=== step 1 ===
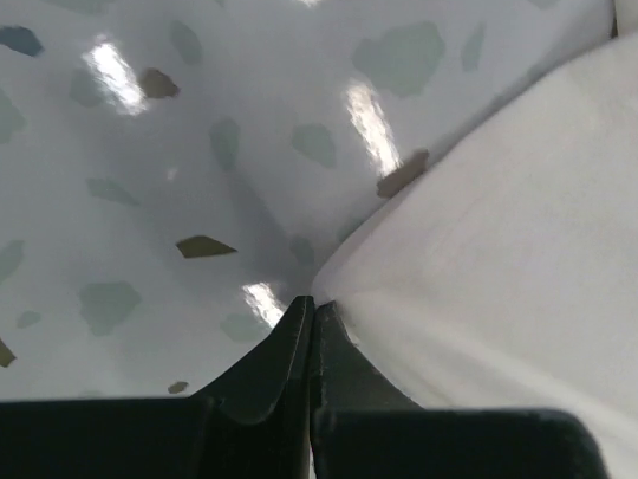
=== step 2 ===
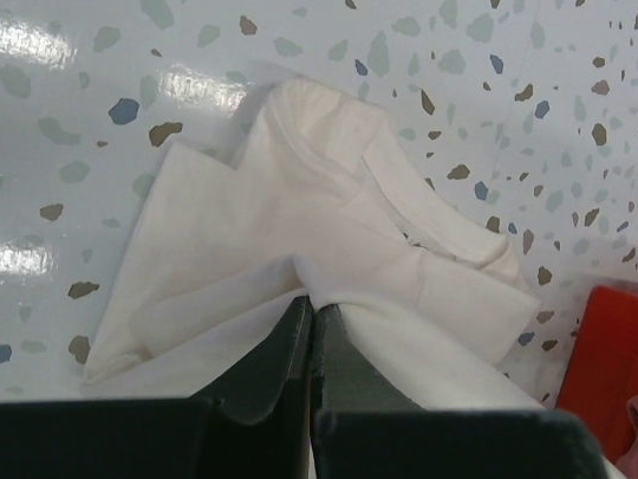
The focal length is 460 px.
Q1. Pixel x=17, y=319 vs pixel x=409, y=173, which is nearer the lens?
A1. Pixel x=17, y=319.

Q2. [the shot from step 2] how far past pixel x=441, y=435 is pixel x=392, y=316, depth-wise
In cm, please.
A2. Approximately 12.9 centimeters.

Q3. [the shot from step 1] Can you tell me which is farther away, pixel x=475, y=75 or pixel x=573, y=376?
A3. Pixel x=573, y=376, I'd say.

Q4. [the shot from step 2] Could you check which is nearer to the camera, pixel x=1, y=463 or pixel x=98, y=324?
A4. It's pixel x=1, y=463.

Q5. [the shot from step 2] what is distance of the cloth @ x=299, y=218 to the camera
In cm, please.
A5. The camera is 29.3 centimeters from the cloth @ x=299, y=218.

